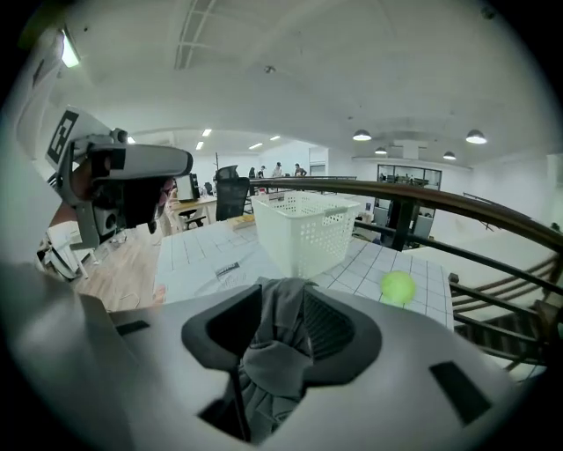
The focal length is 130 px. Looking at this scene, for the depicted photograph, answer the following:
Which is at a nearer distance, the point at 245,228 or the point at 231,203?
the point at 245,228

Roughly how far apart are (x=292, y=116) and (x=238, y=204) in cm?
334.7

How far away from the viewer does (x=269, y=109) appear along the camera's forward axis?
103.55 inches

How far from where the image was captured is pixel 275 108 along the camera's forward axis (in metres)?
2.701

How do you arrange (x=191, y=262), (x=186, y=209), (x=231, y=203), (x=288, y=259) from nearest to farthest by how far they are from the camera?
(x=288, y=259), (x=191, y=262), (x=231, y=203), (x=186, y=209)

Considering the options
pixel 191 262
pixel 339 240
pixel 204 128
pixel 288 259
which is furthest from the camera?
pixel 204 128

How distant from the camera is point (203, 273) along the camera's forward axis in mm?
393

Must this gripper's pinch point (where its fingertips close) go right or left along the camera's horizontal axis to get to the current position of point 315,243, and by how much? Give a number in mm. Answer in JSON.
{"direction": "right", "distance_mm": 86}

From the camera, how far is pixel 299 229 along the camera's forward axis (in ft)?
0.896

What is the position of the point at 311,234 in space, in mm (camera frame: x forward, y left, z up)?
(296, -66, -29)

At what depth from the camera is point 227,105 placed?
6.793ft

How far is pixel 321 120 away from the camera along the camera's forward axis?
11.949ft

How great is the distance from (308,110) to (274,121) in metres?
1.239

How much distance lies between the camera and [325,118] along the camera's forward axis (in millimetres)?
3663

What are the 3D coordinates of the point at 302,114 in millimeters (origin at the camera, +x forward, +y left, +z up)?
(3186, -554, 3100)

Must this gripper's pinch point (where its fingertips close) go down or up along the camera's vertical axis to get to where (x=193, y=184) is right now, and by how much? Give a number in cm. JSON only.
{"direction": "up", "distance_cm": 67.8}

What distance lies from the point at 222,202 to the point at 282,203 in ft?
3.364

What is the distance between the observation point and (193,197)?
6.341 ft

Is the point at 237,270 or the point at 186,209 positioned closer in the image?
the point at 237,270

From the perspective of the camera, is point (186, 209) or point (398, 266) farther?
point (186, 209)

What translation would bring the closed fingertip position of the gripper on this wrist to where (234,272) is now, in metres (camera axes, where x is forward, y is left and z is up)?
(0.298, 0.153, -0.114)

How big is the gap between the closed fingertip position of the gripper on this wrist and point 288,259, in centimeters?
21.3

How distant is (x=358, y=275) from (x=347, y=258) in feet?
0.296

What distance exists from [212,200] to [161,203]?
209.4cm

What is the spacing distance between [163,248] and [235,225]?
0.418 meters

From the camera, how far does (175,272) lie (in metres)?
0.383

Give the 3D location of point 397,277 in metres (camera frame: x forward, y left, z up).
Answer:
(0.274, -0.307, -0.148)
